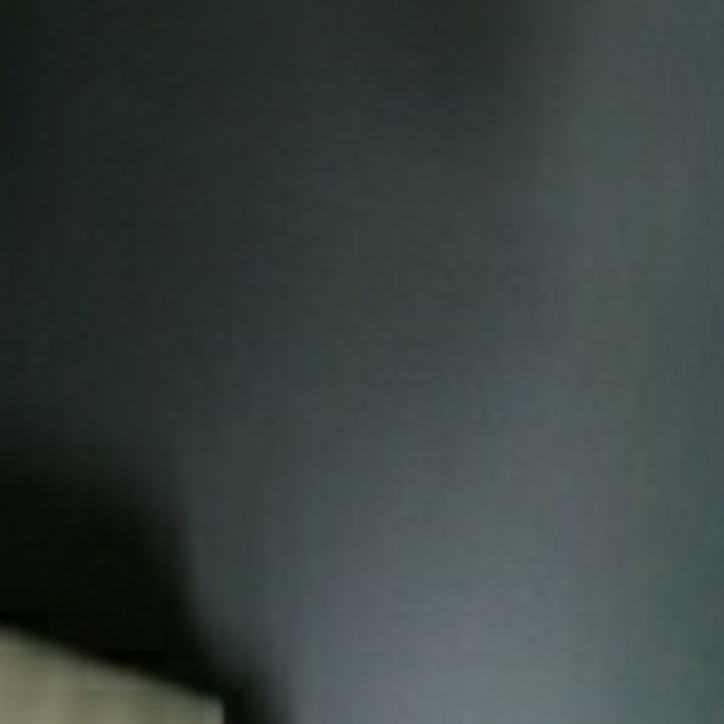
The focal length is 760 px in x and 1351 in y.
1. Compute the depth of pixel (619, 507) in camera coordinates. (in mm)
142
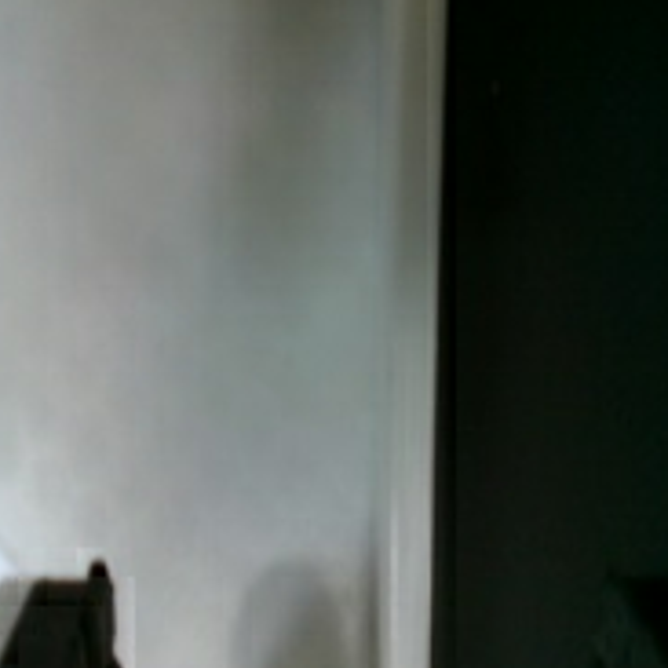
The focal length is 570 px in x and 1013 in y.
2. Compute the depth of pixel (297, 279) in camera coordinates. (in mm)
129
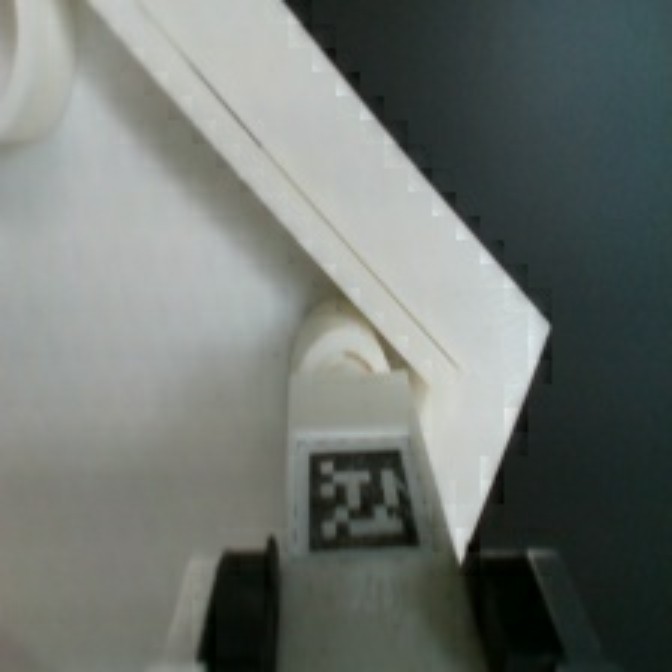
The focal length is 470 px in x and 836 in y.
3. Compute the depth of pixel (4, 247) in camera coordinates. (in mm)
148
